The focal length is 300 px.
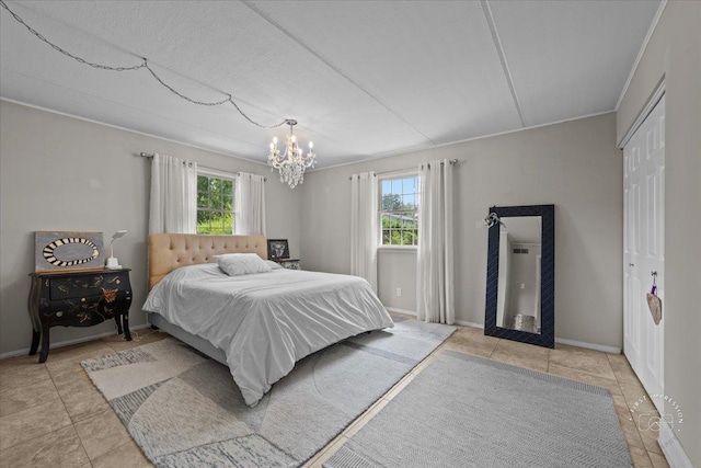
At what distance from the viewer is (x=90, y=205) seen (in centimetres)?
339

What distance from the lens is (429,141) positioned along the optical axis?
415cm

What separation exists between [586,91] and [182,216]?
188 inches

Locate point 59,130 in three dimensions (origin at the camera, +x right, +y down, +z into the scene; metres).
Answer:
(-3.11, -1.10, 3.18)

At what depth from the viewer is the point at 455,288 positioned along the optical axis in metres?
4.13

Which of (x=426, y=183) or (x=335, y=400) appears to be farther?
(x=426, y=183)

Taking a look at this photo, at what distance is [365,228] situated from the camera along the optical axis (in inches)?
191

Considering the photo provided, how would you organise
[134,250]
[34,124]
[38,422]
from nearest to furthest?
1. [38,422]
2. [34,124]
3. [134,250]

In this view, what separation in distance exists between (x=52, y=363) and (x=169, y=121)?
2665 mm

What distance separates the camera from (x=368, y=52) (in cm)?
214

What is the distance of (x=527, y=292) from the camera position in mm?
3496

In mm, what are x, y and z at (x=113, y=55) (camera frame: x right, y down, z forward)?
(-1734, -1305, 2172)

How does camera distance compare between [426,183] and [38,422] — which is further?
[426,183]

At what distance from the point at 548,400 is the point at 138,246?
15.0ft

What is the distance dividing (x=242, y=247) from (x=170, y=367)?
7.13 ft

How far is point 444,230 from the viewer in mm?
4129

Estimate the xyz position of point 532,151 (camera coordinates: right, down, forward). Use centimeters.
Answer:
(218, -98, 356)

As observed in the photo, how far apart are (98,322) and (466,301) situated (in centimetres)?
432

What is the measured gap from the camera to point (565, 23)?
6.10 feet

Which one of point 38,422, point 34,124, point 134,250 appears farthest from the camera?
point 134,250

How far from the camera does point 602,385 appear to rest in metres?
2.40

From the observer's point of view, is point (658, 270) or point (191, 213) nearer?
point (658, 270)

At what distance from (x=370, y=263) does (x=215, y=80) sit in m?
3.25
